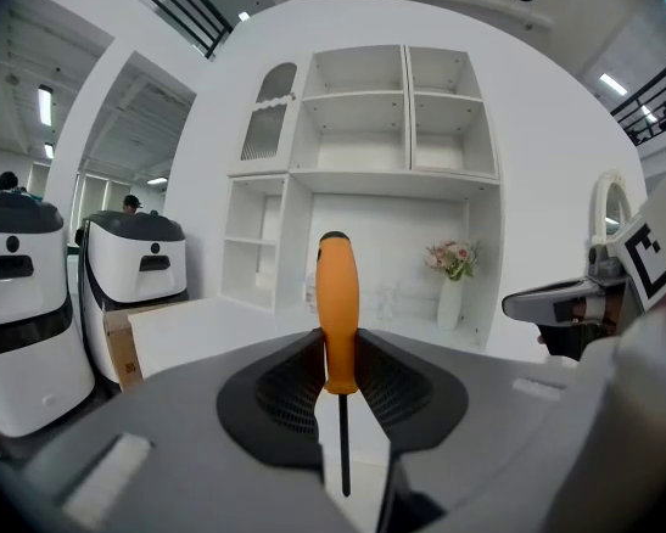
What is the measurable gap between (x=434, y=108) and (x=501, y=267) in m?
0.587

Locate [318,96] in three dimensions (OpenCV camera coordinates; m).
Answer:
(-0.057, -0.620, 0.508)

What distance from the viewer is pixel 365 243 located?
752mm

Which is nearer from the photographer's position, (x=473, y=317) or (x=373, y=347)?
(x=373, y=347)

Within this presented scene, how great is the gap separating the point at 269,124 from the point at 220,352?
2.490ft

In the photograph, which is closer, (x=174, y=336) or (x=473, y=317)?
(x=174, y=336)

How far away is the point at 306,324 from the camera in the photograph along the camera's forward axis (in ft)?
1.907

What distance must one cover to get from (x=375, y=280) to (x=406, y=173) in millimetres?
436

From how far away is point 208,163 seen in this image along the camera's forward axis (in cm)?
94.9

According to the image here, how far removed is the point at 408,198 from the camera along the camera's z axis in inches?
27.12

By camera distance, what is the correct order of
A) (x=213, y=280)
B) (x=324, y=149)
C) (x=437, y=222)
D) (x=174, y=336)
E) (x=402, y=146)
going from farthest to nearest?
(x=213, y=280) → (x=324, y=149) → (x=437, y=222) → (x=402, y=146) → (x=174, y=336)

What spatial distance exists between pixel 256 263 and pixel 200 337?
515mm

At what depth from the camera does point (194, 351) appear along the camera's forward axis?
34.5 cm

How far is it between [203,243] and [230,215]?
51.9 centimetres

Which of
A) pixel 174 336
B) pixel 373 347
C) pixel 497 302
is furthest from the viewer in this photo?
pixel 497 302

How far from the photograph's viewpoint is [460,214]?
25.07 inches

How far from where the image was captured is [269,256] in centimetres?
87.8

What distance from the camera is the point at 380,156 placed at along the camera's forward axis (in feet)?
2.275

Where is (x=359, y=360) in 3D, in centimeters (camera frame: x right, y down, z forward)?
(1.6, 5.7, 10.5)

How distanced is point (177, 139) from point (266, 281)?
2847 millimetres

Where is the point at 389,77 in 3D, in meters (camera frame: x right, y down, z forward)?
(0.264, -0.878, 0.575)

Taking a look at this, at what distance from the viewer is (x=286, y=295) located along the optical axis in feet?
2.248

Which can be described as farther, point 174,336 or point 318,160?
point 318,160
